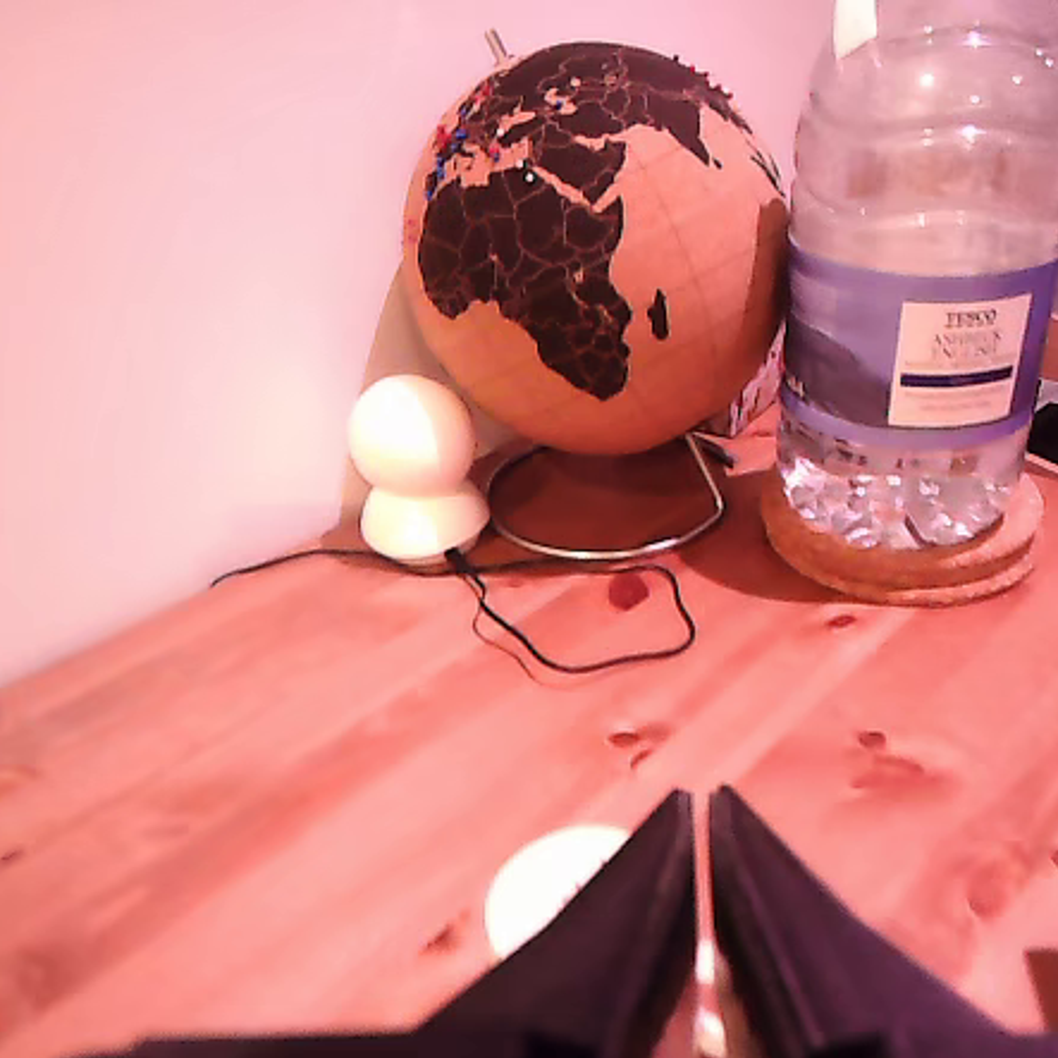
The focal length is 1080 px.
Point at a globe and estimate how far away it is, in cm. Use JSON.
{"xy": [600, 240], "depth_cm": 59.3}
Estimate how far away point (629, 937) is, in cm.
9.3
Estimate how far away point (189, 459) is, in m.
0.654
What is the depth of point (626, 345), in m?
0.620
